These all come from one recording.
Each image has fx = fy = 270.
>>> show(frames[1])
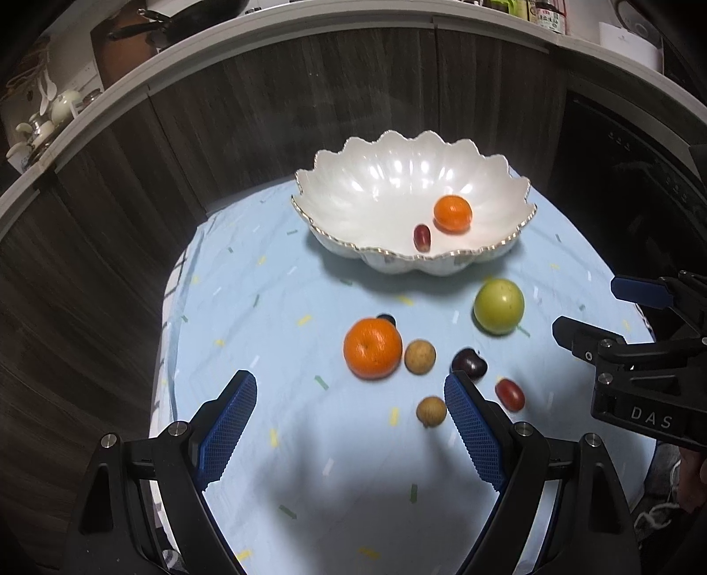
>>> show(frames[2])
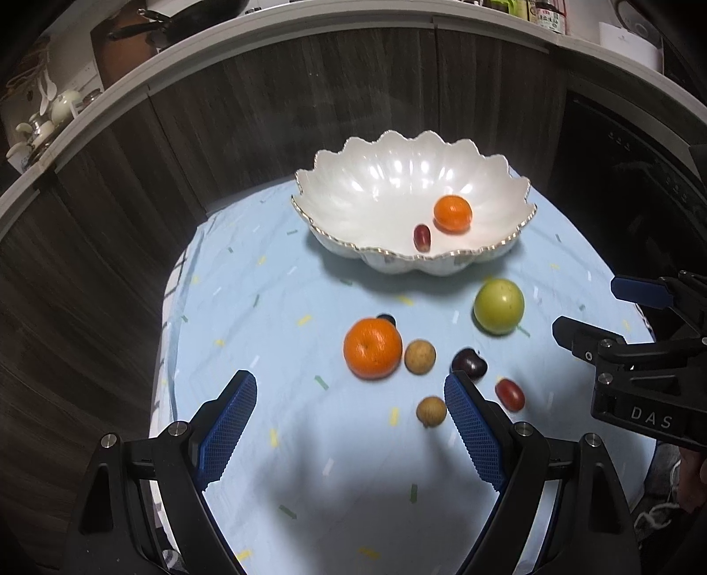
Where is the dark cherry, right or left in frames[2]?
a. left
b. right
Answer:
b.
